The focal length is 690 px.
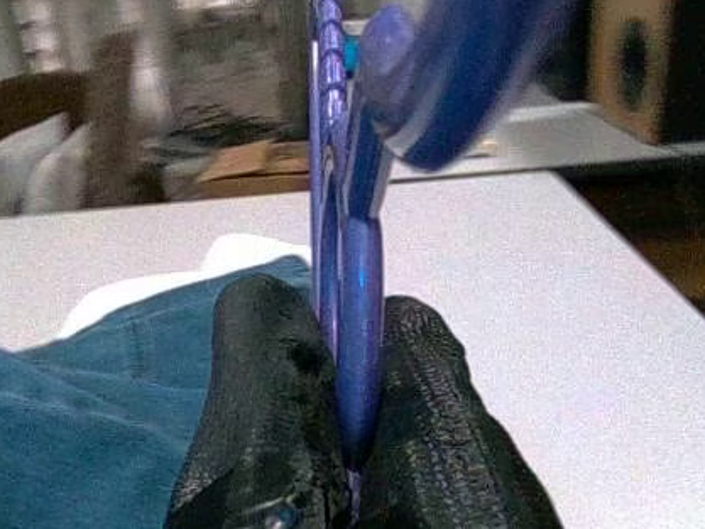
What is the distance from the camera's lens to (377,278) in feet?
0.249

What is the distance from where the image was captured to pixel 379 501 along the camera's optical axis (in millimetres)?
62

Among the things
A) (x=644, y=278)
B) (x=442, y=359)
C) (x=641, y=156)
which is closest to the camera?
(x=442, y=359)

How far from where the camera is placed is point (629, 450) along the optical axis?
1.171 ft

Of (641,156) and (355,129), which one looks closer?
(355,129)

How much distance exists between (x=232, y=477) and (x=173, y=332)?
0.334 meters

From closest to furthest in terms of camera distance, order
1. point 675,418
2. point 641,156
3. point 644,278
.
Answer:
point 675,418 → point 644,278 → point 641,156

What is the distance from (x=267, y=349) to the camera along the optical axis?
0.242 feet

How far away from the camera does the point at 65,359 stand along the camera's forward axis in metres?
0.355

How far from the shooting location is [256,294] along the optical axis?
84mm

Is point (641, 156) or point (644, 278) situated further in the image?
point (641, 156)

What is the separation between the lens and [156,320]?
0.389 m

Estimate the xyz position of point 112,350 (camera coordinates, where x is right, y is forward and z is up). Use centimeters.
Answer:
(-13.1, 36.0, -4.7)

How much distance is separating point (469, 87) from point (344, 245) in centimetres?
2.8

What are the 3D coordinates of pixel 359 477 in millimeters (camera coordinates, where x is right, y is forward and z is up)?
(0, 70, -22)

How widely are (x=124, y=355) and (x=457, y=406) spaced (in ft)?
1.041

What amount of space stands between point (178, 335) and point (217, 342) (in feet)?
1.026

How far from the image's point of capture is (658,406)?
0.389 meters

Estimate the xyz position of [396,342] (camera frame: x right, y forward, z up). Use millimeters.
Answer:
(5, 79, -9)

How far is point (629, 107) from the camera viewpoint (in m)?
0.891

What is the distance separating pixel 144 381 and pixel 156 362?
0.027 metres

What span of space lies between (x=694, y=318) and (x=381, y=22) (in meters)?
0.467

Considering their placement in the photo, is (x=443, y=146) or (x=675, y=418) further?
(x=675, y=418)
